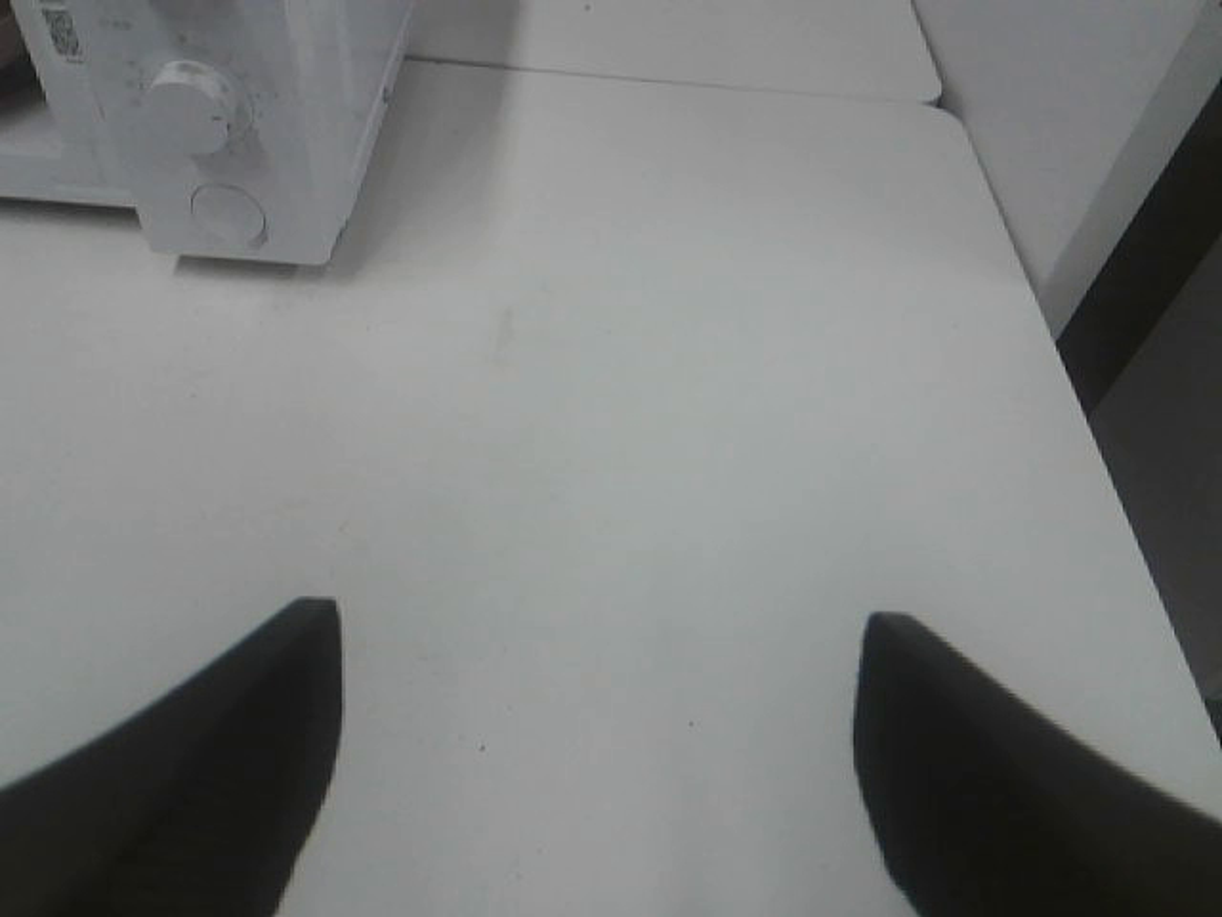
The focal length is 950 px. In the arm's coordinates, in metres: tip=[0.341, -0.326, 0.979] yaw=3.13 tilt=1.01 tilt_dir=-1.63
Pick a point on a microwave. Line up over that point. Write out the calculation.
Microwave: at (222, 119)
Where the gripper would land: below the picture
Error right in the picture ~ -0.157 m
Error up in the picture ~ 0.317 m
Picture right, in the arm's axes = (cos(yaw), sin(yaw)) = (cos(3.13), sin(3.13)) = (-1.000, 0.012)
Picture up, in the arm's axes = (-sin(yaw), cos(yaw)) = (-0.012, -1.000)
Move = error right * picture right + error up * picture up = -0.157 * (-1.000, 0.012) + 0.317 * (-0.012, -1.000) = (0.153, -0.319) m
Goal = tip + move = (0.341, -0.326) + (0.153, -0.319) = (0.494, -0.645) m
Length of the move = sqrt(0.153**2 + (-0.319)**2) = 0.354 m
Already lined up (within 0.02 m)? 0.354 >= 0.02, so no
